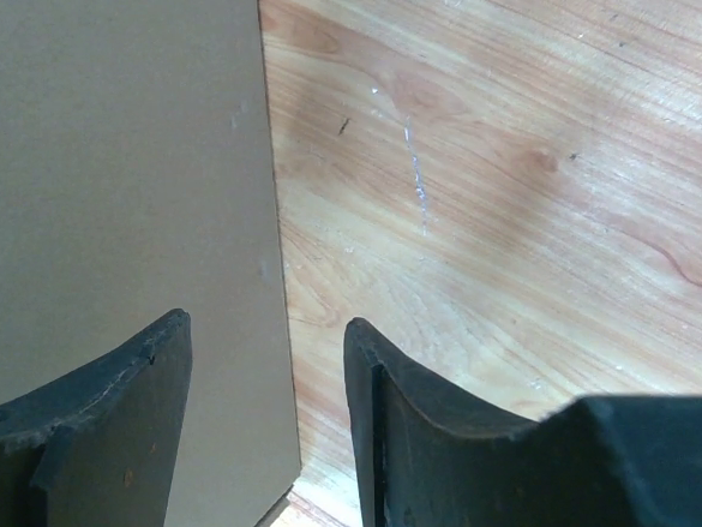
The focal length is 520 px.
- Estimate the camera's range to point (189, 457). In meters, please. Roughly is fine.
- 0.19 m
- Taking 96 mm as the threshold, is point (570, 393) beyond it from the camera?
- yes
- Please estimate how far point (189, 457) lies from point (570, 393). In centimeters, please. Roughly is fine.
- 15 cm
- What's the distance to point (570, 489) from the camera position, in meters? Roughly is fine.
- 0.04 m
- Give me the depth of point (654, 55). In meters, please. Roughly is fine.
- 0.17 m
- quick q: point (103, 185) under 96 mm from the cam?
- no
